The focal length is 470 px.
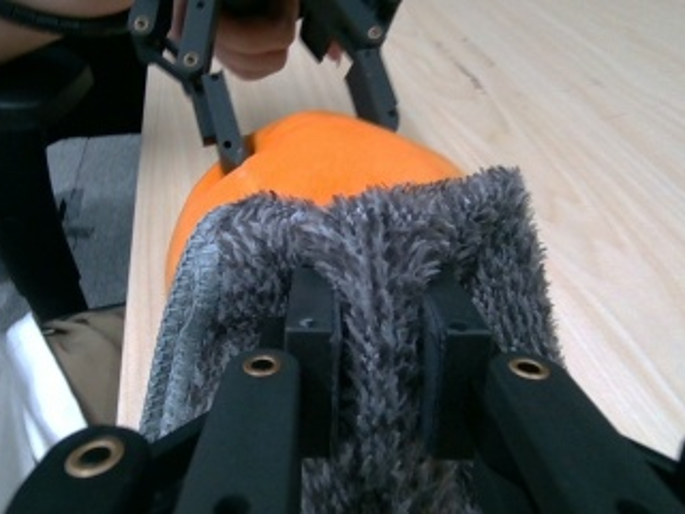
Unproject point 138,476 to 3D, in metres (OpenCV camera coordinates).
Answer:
(-0.024, 0.026, 0.054)

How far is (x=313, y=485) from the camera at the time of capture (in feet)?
0.26

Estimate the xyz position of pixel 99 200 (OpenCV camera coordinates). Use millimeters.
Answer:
(-730, -170, 1360)

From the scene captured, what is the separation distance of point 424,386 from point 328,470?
22 mm

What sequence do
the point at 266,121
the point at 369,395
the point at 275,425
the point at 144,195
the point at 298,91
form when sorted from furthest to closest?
the point at 298,91, the point at 266,121, the point at 144,195, the point at 369,395, the point at 275,425

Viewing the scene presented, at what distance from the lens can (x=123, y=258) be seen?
46.96 inches

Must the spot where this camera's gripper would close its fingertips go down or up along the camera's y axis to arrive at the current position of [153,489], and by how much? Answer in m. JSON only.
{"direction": "down", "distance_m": 0.024}

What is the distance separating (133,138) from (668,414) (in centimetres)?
170.1

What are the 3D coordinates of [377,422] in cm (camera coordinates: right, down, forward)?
(0.6, 2.8, 7.8)

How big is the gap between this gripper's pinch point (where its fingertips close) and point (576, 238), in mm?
185

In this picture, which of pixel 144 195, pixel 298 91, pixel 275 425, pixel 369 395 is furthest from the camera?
pixel 298 91

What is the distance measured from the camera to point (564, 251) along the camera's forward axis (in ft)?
0.81

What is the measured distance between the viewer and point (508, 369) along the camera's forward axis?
69mm

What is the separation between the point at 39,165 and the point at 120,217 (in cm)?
99.5

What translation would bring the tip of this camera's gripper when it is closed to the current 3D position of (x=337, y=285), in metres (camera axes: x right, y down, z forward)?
(-0.005, -0.001, -0.029)

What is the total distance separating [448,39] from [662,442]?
362 mm

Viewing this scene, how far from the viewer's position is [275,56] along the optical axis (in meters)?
0.22

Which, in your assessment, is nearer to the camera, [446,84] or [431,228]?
[431,228]

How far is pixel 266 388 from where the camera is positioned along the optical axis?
0.205ft

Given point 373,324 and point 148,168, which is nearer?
point 373,324

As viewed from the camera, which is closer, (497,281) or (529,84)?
(497,281)

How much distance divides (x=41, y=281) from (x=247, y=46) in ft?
1.26

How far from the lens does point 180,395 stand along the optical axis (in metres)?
0.09

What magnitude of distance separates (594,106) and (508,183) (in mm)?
301

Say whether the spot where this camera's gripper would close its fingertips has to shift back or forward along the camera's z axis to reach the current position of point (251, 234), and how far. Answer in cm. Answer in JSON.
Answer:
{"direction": "back", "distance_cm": 2.6}

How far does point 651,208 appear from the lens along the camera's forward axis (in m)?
0.26

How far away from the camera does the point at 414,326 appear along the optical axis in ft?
0.27
